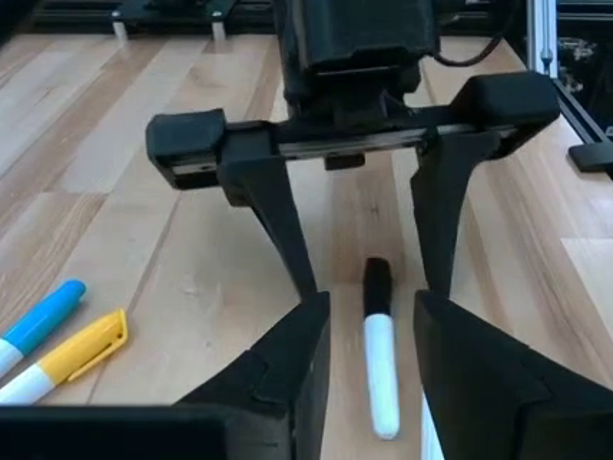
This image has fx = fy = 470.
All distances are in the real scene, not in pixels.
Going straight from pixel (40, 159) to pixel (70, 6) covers 13 in.
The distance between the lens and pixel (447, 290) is 8 in.
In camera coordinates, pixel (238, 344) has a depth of 8 in.
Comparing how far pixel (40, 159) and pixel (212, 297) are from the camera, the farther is pixel (40, 159).
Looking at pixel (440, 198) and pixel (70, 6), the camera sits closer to pixel (440, 198).
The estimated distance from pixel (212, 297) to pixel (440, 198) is 5 in.
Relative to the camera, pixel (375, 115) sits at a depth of 8 in.
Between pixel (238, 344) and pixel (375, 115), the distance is 5 in.
